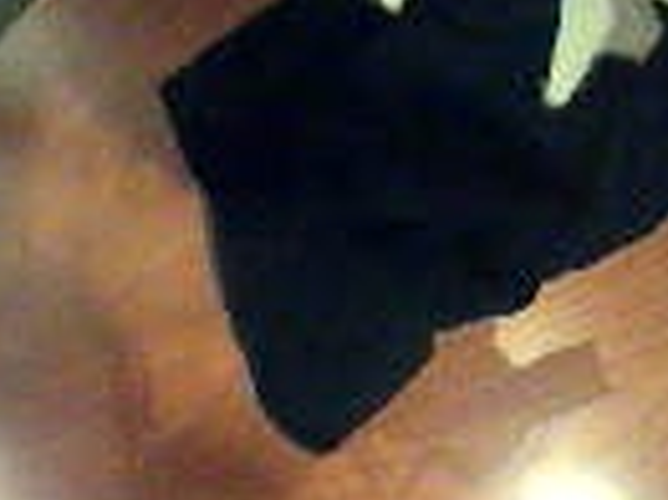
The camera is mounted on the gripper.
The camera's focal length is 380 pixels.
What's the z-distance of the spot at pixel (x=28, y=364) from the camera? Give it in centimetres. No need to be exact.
roughly 24 centimetres
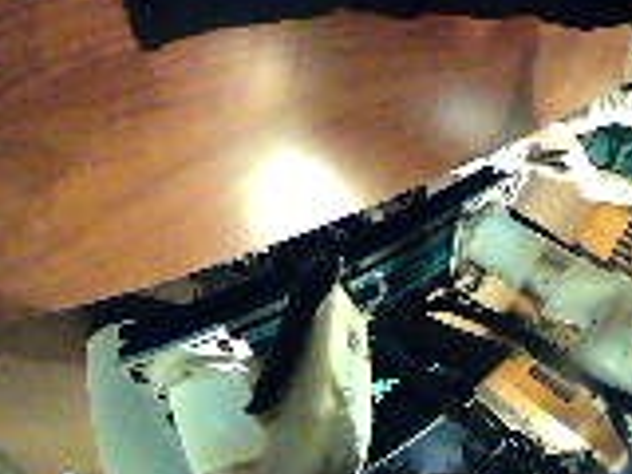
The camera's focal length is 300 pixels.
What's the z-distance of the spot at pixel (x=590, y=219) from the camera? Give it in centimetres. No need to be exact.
roughly 391 centimetres
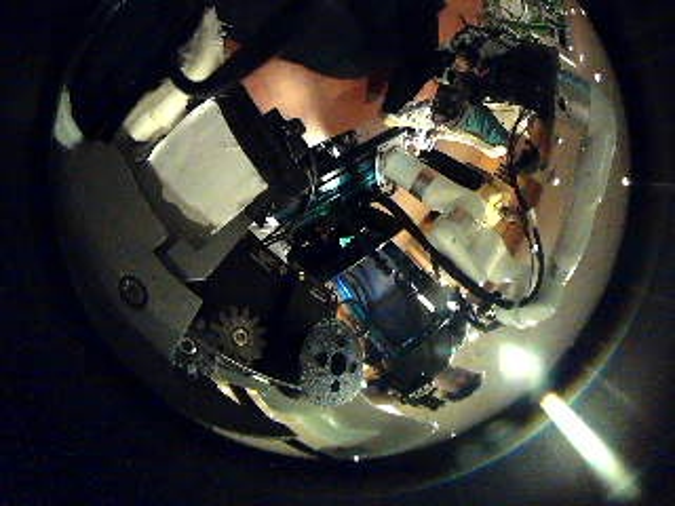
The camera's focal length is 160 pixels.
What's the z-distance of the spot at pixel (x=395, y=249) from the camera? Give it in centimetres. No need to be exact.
roughly 74 centimetres
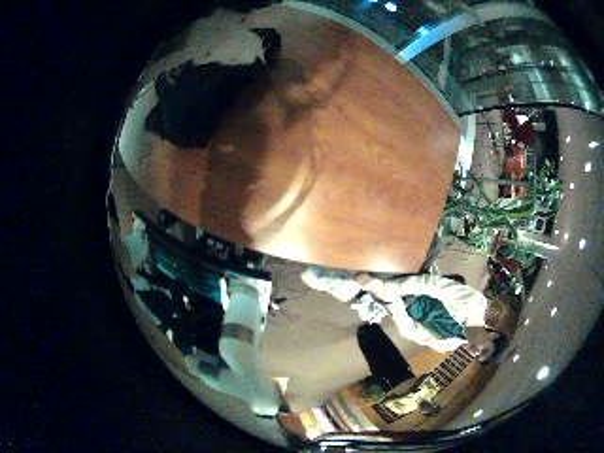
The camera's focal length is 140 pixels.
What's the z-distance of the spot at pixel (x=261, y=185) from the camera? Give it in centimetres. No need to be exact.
roughly 23 centimetres
